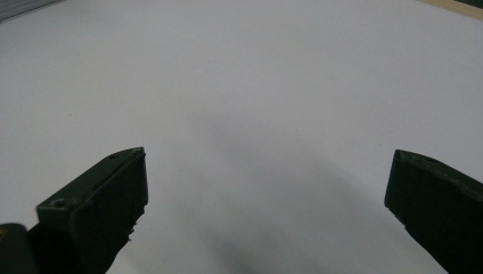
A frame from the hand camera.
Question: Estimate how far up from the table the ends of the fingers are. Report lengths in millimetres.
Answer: The tips are 45 millimeters up.

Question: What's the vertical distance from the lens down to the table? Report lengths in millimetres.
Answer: It's 142 millimeters up.

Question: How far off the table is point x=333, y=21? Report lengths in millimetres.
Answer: It's 0 millimeters up.

